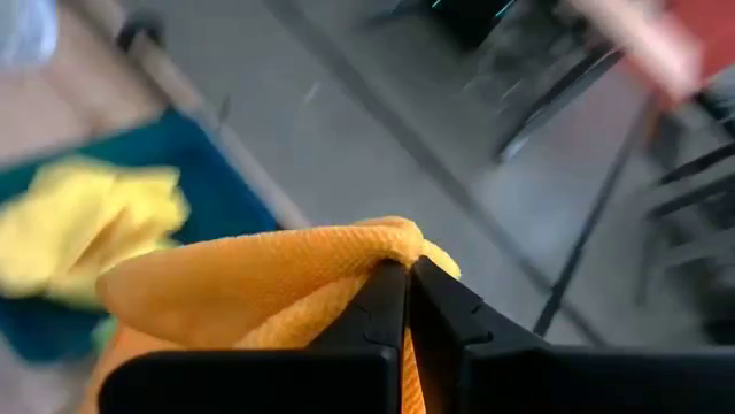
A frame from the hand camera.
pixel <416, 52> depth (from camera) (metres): 2.524
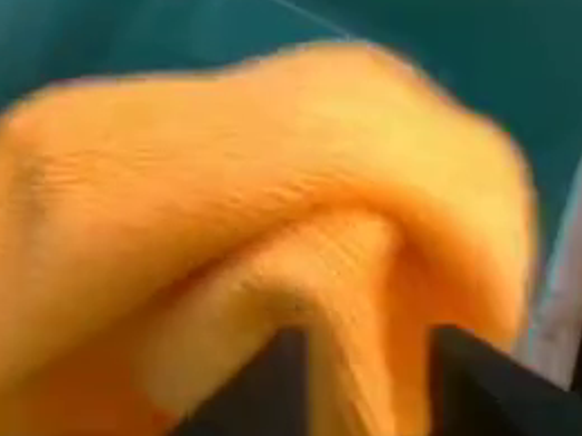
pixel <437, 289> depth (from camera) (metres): 0.130
